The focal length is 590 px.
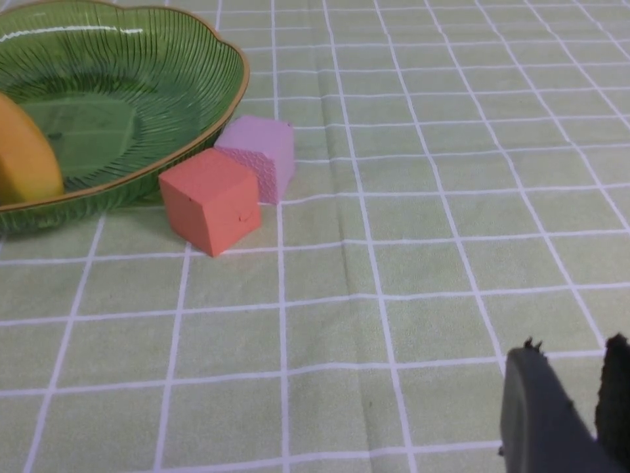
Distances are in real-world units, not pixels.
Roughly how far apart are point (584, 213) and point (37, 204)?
0.31m

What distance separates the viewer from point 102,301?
30.8 cm

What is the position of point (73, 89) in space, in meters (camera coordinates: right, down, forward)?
(-0.181, -0.110, 0.460)

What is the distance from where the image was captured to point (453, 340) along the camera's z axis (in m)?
0.29

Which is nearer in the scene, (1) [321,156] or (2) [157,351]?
(2) [157,351]

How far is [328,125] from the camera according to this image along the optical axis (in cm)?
43.8

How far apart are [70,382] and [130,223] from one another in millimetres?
109

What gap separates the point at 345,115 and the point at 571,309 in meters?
0.22

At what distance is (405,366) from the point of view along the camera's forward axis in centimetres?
27.6

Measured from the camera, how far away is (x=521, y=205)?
1.207 ft

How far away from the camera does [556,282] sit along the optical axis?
31.8 cm

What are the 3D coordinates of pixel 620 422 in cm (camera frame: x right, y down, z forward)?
(5.4, 3.3, 10.2)

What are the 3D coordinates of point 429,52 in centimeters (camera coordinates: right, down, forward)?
(10.2, -16.5, 53.2)

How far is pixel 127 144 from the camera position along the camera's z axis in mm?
411

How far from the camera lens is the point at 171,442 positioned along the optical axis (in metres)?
0.25

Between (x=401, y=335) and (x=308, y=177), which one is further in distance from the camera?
(x=308, y=177)

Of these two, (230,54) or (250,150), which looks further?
(230,54)

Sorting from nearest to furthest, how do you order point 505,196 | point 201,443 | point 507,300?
point 201,443 → point 507,300 → point 505,196

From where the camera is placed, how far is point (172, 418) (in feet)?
0.84

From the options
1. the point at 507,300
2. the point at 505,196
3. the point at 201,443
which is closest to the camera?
the point at 201,443

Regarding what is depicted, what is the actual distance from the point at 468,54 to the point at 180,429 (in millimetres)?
415

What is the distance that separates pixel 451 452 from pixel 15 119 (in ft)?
0.95

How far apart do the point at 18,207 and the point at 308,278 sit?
5.82 inches
